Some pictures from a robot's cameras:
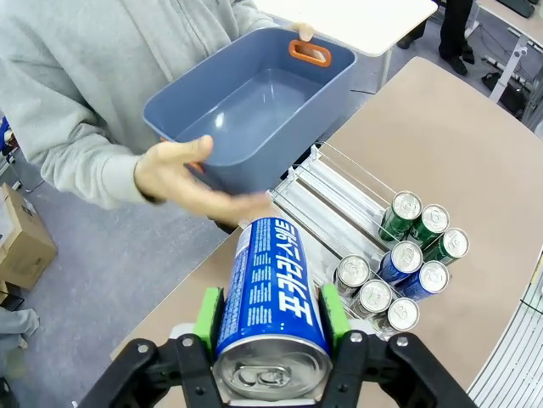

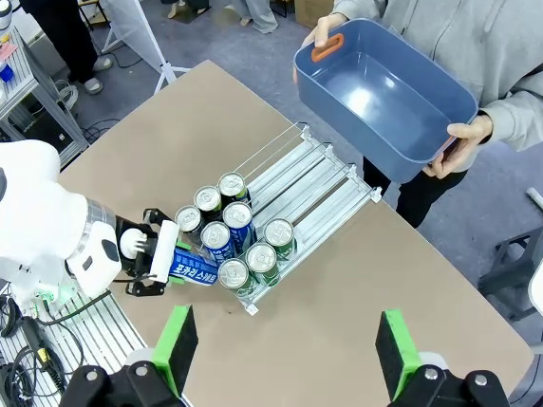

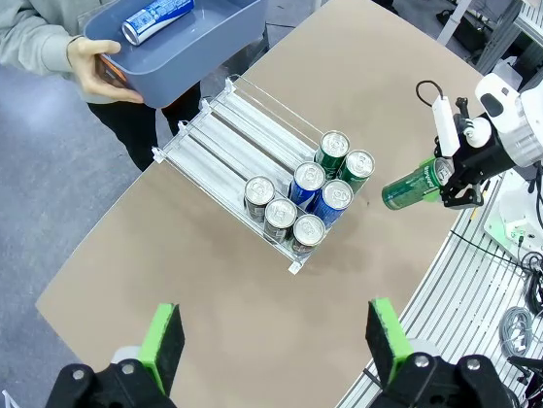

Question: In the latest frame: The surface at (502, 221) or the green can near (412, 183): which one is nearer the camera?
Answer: the green can near (412, 183)

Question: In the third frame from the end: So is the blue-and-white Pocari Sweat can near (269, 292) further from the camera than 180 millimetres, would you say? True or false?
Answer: false

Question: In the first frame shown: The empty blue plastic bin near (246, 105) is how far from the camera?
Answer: 540 millimetres

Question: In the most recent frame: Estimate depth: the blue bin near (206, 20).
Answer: 614 millimetres

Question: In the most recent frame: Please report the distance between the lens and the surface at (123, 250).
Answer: 654 millimetres

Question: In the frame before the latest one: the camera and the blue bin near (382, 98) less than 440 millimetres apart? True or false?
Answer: false

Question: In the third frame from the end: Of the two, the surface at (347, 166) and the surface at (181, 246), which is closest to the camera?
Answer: the surface at (347, 166)

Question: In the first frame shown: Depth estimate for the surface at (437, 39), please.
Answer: 2140 millimetres

